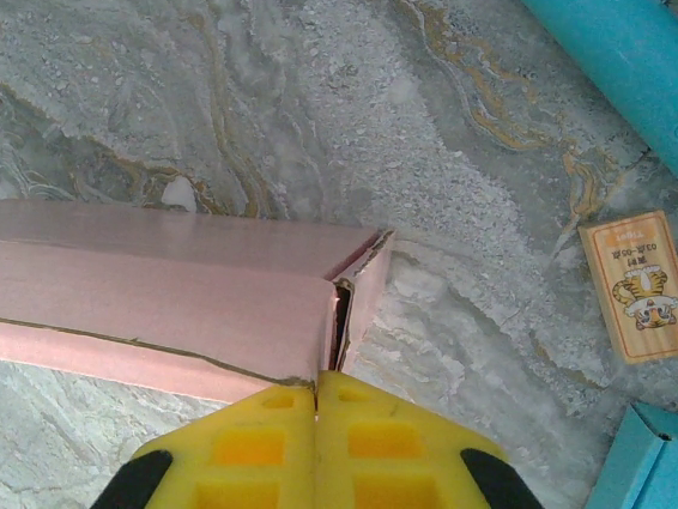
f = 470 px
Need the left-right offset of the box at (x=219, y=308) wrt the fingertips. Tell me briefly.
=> About 24 millimetres to the left.
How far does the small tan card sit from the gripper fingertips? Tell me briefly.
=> 164 millimetres.
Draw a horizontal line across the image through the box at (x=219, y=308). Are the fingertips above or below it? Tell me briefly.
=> In the image, the fingertips are below the box at (x=219, y=308).
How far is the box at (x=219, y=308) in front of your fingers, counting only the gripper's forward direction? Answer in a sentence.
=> It's 30 millimetres.
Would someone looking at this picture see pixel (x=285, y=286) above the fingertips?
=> Yes.
